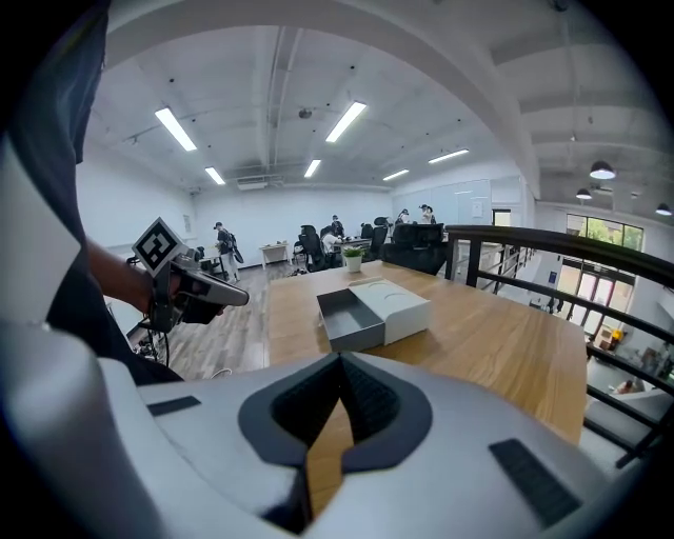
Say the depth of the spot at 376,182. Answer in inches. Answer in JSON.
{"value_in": 239.6}
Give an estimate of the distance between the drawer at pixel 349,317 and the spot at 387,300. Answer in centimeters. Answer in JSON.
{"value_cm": 13.6}
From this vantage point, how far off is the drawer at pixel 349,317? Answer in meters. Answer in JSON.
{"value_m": 0.490}
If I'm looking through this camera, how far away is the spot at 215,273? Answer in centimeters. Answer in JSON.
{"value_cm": 442.0}
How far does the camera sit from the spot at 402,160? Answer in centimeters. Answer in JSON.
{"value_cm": 499.3}
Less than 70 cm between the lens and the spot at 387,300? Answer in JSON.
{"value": true}
